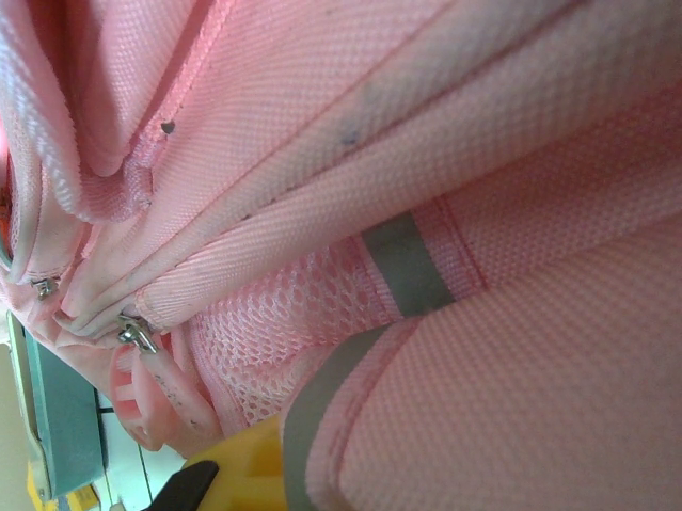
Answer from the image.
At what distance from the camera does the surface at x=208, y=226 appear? 0.098 m
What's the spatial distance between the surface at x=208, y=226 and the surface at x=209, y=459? 0.052 m
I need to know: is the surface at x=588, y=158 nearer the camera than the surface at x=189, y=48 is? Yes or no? yes
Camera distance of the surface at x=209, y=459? 0.065 m
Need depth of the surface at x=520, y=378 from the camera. 0.051 m
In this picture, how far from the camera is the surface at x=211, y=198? 0.094 m
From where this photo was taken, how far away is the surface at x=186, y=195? 0.102 m
